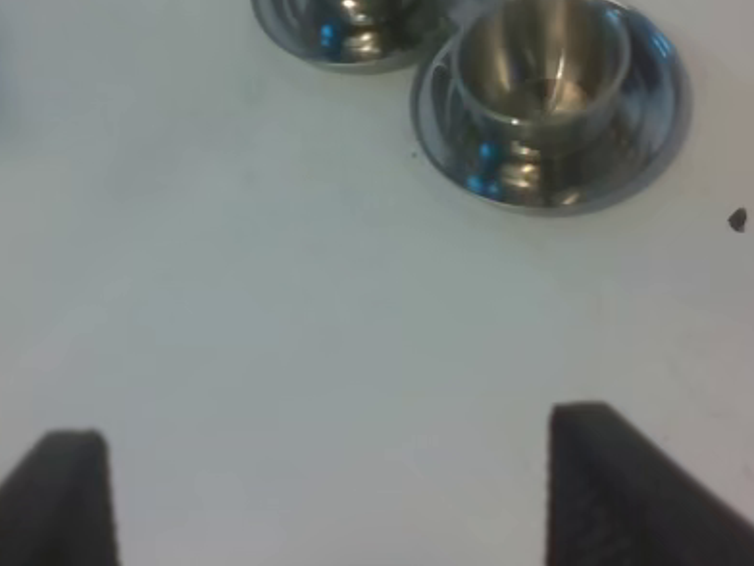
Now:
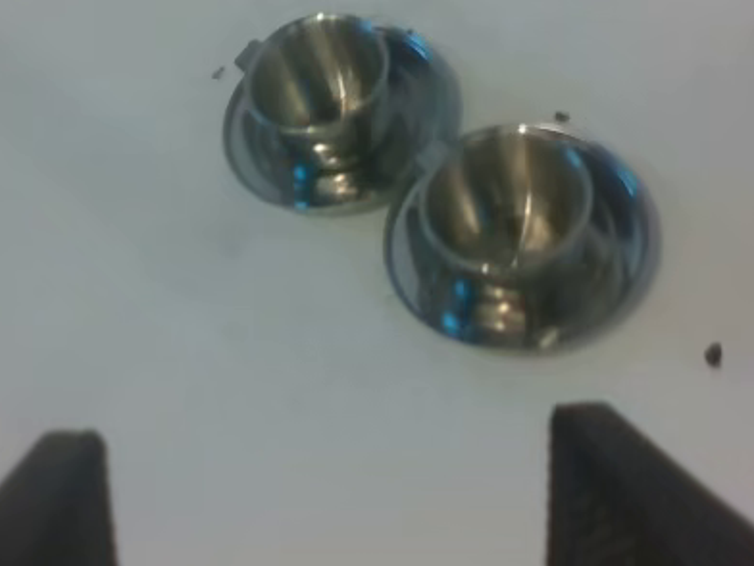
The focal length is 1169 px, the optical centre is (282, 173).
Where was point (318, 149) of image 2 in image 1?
[347, 4]
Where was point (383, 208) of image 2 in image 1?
[411, 67]
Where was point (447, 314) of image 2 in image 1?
[471, 174]
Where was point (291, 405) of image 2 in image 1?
[310, 255]
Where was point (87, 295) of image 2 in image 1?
[108, 142]
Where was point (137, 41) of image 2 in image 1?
out of view
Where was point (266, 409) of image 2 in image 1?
[285, 258]
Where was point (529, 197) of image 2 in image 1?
[562, 60]
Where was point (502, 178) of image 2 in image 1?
[538, 37]
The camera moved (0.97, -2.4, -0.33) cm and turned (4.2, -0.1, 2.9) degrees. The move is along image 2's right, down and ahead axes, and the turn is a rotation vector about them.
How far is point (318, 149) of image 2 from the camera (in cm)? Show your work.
In image 1: (347, 4)
Lens distortion: small
Without the rotation = (347, 4) rotated by (-4.2, 0.1, -2.9) degrees = (342, 88)
Shift in y = 88 - 149 = -61 px
Pixels from centre = 88 - 173 = -85 px
Depth = (focal length * move down - pixels from centre * move ahead) / shift = (1169 * (-2.4) - (-85) * (-0.33)) / (-61) = (-2805.6 - 28.05) / (-61) = -2833.65 / (-61) = 46.5 cm
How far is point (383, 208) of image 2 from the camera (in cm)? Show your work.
In image 1: (411, 67)
Lens distortion: small
Without the rotation = (411, 67) rotated by (-4.2, 0.1, -2.9) degrees = (409, 147)
Shift in y = 147 - 208 = -61 px
Pixels from centre = 147 - 173 = -26 px
Depth = (focal length * move down - pixels from centre * move ahead) / shift = (1169 * (-2.4) - (-26) * (-0.33)) / (-61) = (-2805.6 - 8.58) / (-61) = -2814.18 / (-61) = 46.1 cm
